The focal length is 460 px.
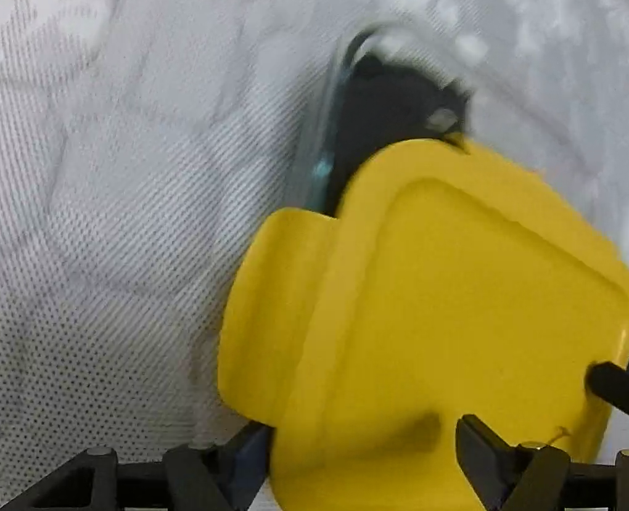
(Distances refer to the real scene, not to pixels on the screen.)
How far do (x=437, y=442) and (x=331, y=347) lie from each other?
6.5 centimetres

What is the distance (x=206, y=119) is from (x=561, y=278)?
6.43 inches

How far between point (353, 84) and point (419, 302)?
84 mm

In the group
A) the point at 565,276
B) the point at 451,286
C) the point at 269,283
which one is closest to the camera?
the point at 269,283

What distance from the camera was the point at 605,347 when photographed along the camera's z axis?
20.1 centimetres

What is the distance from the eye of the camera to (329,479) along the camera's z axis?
0.453 feet

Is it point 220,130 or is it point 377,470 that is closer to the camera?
point 377,470

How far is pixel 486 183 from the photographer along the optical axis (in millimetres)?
148

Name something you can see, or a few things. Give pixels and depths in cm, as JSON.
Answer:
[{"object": "yellow lid", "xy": [444, 330], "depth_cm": 15.4}]

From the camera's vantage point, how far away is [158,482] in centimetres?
8.4

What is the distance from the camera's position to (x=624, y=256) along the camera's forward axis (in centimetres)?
37.1

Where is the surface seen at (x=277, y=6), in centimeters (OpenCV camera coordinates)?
(-2.2, -12.9, 21.3)

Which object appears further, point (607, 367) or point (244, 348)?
point (607, 367)

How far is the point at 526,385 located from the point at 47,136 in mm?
220

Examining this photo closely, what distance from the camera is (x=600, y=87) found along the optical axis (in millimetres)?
400

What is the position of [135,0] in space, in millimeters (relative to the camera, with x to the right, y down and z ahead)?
(-83, -117, 175)

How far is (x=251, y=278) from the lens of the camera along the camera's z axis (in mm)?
136

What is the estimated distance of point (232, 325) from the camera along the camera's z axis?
138mm
